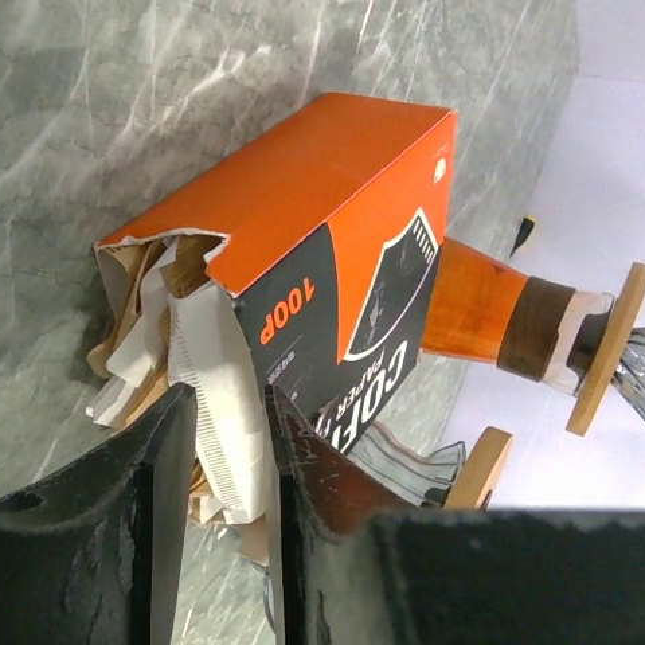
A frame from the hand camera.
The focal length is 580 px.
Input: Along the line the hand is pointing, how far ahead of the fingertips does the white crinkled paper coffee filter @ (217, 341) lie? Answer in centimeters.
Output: 0.9 centimeters
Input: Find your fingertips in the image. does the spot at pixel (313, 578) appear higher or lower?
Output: lower
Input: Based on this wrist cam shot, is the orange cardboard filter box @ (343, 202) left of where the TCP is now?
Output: no
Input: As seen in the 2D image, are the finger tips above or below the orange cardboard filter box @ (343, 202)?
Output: below
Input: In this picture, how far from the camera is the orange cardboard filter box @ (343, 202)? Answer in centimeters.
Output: 16.5 centimeters
